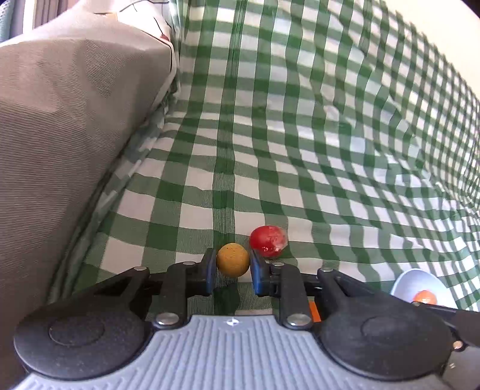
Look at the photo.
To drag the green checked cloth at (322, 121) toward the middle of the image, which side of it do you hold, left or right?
left

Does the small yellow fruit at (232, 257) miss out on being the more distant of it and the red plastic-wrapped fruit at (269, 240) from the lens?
yes

